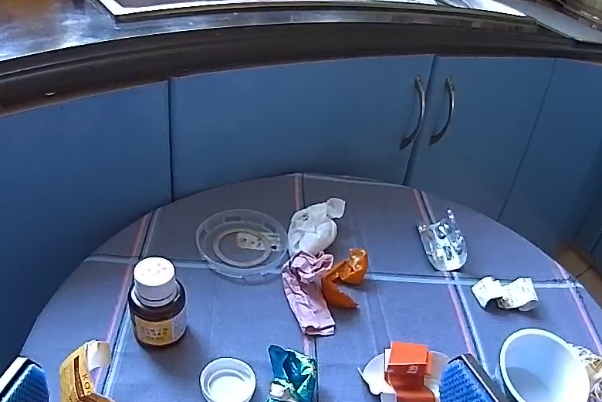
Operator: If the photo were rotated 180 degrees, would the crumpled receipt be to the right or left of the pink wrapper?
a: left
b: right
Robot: a
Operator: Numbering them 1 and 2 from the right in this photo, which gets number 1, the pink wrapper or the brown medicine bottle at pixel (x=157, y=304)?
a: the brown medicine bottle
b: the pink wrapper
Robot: b
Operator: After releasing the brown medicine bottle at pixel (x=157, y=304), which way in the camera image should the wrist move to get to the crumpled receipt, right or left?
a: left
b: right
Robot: b
